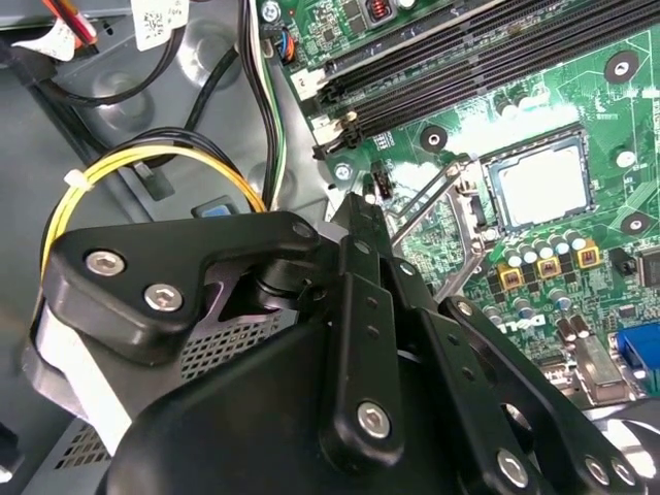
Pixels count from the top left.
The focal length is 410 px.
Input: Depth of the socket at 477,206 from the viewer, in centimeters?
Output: roughly 19.6 cm
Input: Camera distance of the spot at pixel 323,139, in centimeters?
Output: roughly 17.0 cm
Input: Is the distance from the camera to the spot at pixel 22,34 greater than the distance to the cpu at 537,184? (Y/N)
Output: N
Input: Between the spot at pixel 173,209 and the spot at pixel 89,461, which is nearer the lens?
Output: the spot at pixel 89,461
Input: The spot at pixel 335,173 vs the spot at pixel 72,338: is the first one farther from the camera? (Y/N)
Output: Y
